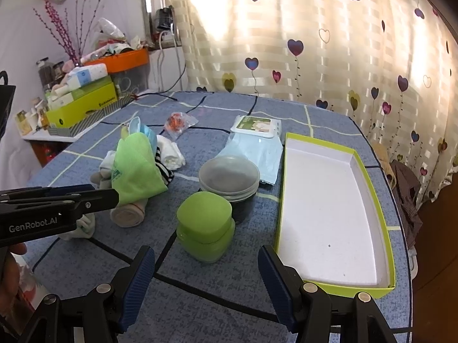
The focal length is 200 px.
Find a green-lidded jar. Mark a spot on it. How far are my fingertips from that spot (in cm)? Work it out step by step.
Where the fingertips would meet: at (206, 251), depth ≈ 12.9 cm
Green-lidded jar: at (205, 226), depth ≈ 17.2 cm
Forward = object depth - fingertip depth = 17.2 - 12.9 = 4.3 cm
Right of the fingertips ≈ 0.0 cm
Down from the fingertips ≈ -1.1 cm
Distance = √(forward² + right² + down²) = √(4.3² + 0.0² + (-1.1)²) = 4.4 cm
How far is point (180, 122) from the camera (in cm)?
41.4
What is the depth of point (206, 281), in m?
0.191
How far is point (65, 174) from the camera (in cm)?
35.4
